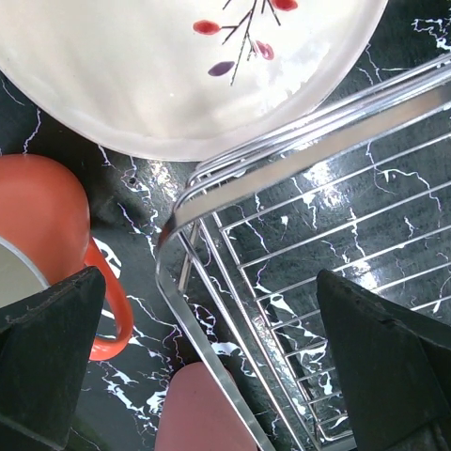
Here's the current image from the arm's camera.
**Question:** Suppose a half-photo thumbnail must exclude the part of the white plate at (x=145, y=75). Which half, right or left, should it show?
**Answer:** right

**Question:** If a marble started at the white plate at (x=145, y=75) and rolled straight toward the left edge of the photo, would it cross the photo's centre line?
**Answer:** no

